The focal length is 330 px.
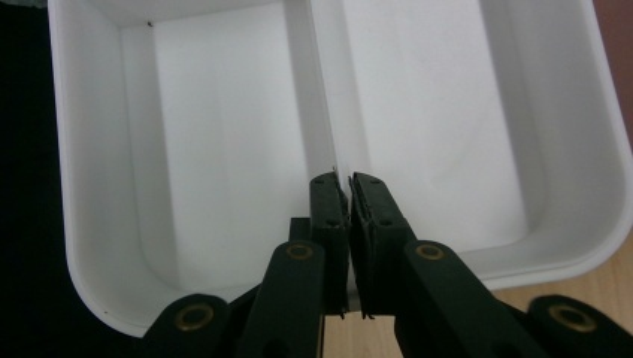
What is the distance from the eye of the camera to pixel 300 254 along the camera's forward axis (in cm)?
7.0

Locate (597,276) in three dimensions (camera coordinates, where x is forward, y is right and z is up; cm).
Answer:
(27.2, 23.8, -8.3)

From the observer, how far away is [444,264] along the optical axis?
0.064 metres

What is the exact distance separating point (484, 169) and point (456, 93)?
49 millimetres

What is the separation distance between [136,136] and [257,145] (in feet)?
0.218

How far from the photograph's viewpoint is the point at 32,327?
0.774ft

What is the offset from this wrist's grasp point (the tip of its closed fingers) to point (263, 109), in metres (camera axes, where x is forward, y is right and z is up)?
(0.064, -0.037, 0.044)

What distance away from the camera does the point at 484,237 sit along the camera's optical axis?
0.527 ft

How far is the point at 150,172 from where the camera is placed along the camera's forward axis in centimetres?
17.4

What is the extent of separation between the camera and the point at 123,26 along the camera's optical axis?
0.181 meters

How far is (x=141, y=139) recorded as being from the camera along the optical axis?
0.175m

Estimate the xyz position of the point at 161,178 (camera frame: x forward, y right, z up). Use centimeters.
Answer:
(17.4, -8.3, 0.0)

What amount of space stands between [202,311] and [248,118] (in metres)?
0.133

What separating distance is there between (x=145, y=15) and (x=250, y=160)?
3.94 inches

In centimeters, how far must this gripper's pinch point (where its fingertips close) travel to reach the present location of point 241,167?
7.9

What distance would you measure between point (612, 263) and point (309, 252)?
1.087ft

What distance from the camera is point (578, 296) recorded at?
0.269 meters

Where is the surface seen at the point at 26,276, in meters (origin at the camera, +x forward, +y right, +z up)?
(0.240, -0.216, -0.073)

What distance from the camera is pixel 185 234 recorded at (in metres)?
0.171

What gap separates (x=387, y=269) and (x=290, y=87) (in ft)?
0.427
